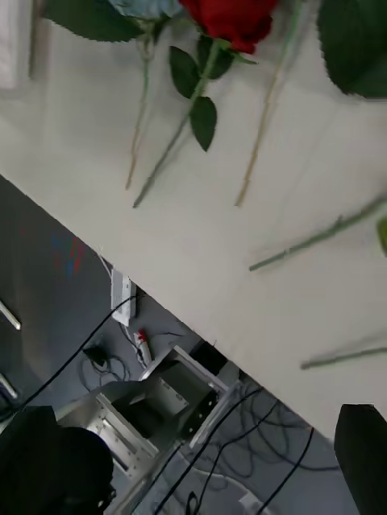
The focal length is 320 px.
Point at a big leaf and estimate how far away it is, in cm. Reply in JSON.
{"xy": [97, 20], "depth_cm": 28.6}
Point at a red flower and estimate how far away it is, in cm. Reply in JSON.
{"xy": [243, 26], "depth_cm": 27.3}
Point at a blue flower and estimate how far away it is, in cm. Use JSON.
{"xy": [126, 8], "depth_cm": 31.7}
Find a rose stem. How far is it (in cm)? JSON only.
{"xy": [217, 45], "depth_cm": 30.6}
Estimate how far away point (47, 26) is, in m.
0.478
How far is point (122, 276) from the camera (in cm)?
161.2
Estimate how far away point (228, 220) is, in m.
0.392
